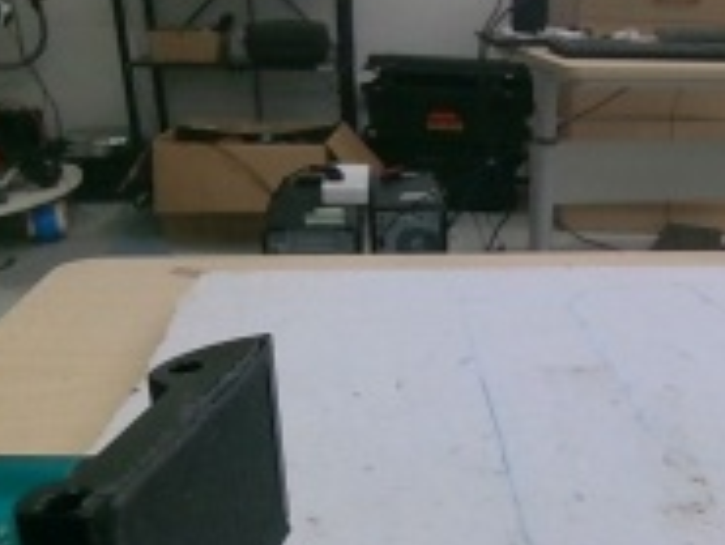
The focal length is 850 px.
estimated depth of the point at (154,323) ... 45.1 centimetres
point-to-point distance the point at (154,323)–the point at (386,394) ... 16.9 centimetres
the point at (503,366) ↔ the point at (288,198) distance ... 140.2 centimetres
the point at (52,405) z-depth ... 37.1 centimetres
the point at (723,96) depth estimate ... 248.3 centimetres
